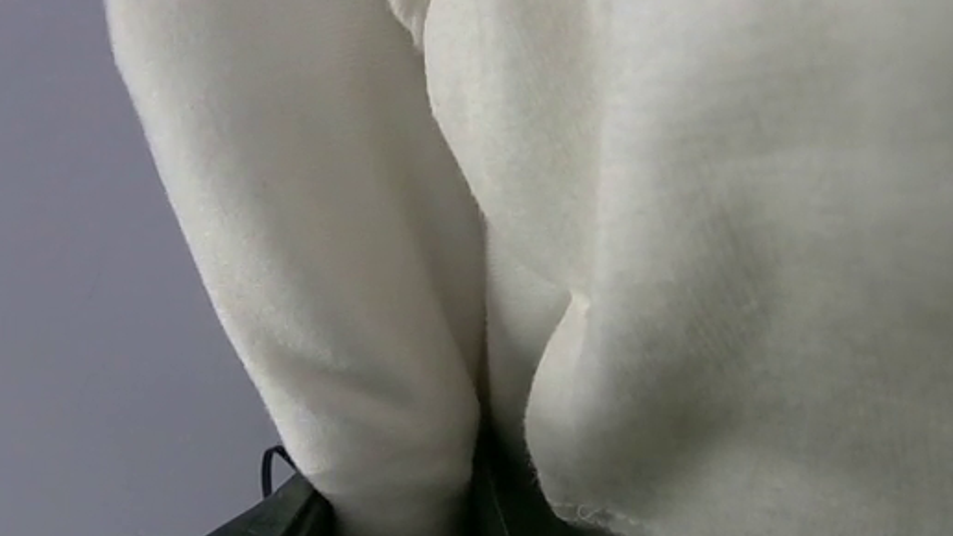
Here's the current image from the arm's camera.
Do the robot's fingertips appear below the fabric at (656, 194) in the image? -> Yes.
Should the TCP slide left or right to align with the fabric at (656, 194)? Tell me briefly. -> Relative to my fingers, the fabric at (656, 194) is on my right.
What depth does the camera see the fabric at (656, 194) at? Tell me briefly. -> The distance from the camera to the fabric at (656, 194) is 89 millimeters.
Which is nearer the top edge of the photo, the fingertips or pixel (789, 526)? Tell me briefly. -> The fingertips are nearer the top of the photo than pixel (789, 526).
